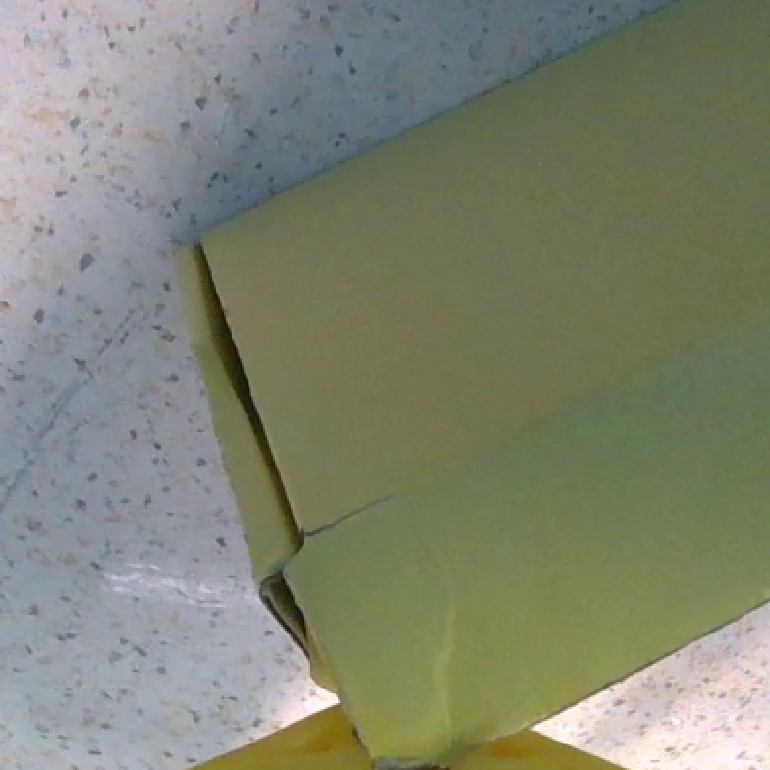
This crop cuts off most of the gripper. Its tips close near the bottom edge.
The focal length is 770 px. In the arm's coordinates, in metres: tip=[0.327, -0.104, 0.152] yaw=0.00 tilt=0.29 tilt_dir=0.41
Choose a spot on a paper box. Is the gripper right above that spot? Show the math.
Paper box: pixel (633, 340)
Spot straight below the gripper: (285, 422)
Gap right in the image ≈ 0.035 m
Gap up in the image ≈ 0.045 m
Image right, in the arm's axes = (cos(yaw), sin(yaw)) = (cos(0.00), sin(0.00)) = (1.000, 0.000)
Image up, in the arm's axes = (-sin(yaw), cos(yaw)) = (0.000, 1.000)
Move = gap right × image right + gap up × image up = 0.035 × (1.000, 0.000) + 0.045 × (0.000, 1.000) = (0.035, 0.045) m
Goal = tip + move = (0.327, -0.104) + (0.035, 0.045) = (0.362, -0.059) m
Distance to move = √(0.035² + 0.045²) = 0.057 m
Lined up (within 0.02 m)? 0.057 ≥ 0.02, so no
